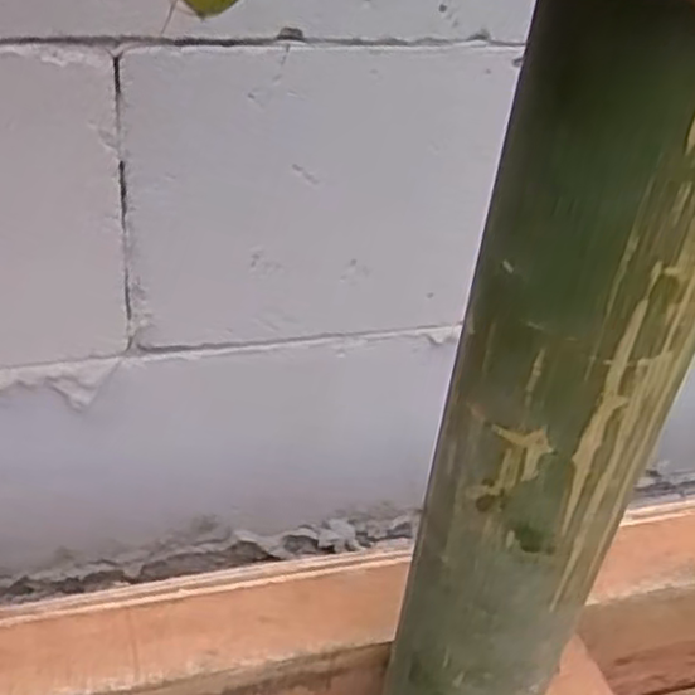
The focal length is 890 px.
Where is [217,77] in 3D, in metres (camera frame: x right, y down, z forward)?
(-0.070, -0.146, 0.480)

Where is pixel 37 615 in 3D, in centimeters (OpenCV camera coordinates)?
(-16.1, 13.9, 46.8)

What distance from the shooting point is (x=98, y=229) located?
51.9 cm

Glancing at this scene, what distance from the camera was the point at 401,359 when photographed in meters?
0.65

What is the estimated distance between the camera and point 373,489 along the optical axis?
0.73 metres

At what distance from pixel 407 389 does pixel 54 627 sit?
30.3 centimetres

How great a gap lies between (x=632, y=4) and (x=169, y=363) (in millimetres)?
441

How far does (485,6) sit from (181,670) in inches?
15.50

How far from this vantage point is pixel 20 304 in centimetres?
52.8

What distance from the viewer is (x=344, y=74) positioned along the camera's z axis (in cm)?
50.6

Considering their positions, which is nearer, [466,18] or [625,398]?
[625,398]

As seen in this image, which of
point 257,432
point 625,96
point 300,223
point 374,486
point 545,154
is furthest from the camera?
point 374,486

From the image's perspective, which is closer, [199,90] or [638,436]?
[638,436]

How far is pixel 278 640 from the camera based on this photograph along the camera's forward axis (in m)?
0.47

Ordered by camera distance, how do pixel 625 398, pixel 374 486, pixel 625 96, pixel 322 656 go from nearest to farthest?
1. pixel 625 96
2. pixel 625 398
3. pixel 322 656
4. pixel 374 486

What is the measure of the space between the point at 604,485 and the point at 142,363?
0.36 m

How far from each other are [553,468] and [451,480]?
45 millimetres

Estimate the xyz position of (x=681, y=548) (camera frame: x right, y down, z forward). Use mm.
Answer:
(209, 126, 556)

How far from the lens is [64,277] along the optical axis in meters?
0.53

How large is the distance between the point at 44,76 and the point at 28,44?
1.8cm

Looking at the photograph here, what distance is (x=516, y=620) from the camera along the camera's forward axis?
336mm

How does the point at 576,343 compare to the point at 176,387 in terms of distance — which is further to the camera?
the point at 176,387

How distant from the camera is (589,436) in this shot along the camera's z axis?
0.28 metres
